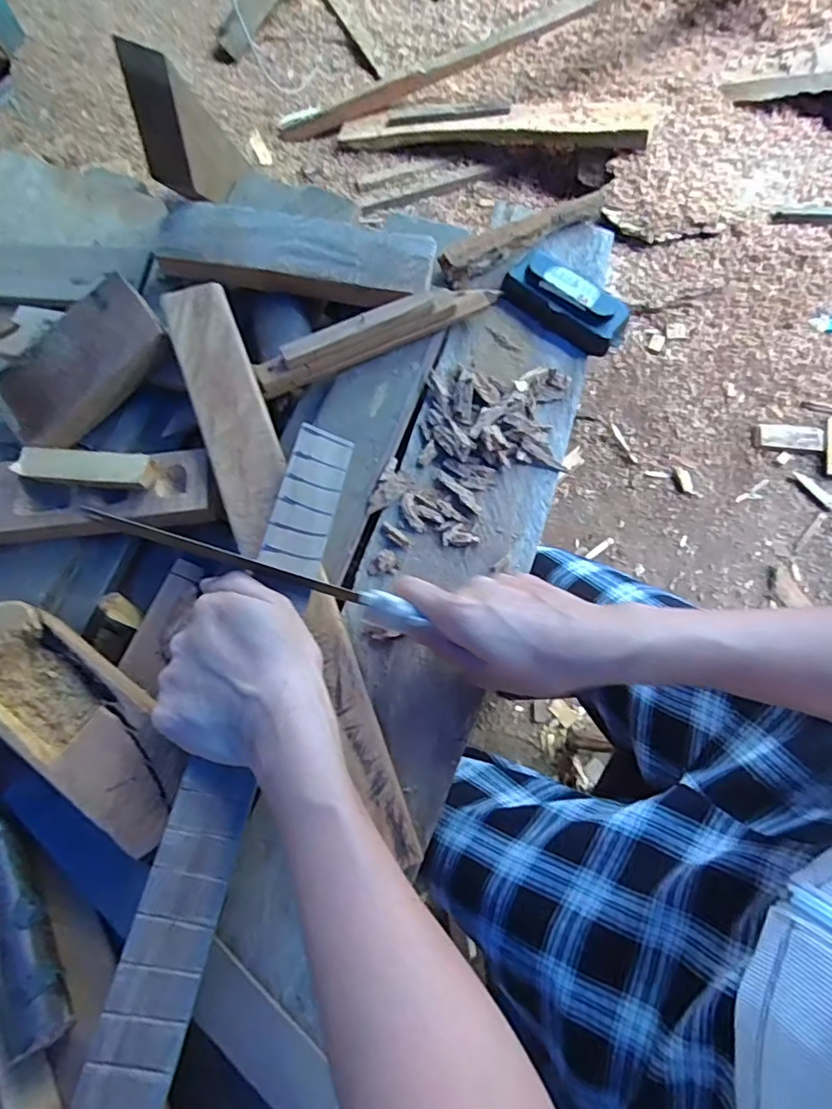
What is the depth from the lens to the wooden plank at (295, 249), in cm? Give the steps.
Edge pixels: (158, 235), (432, 276)
Actual span across the view ≈ 23.2 cm
Apparent span = √((432 − 158)² + (276 − 235)²) = 277 px
Focal length ≈ 560 px
Depth = focal length × actual span ÷ apparent span = 560 × 23.2 ÷ 277 = 46.9 cm
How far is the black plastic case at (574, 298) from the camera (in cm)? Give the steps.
Edge pixels: (508, 272), (619, 341)
Actual span across the view ≈ 10.9 cm
Apparent span = √((619 − 508)² + (341 − 272)²) = 131 px
Depth = focal length × actual span ÷ apparent span = 560 × 10.9 ÷ 131 = 46.6 cm
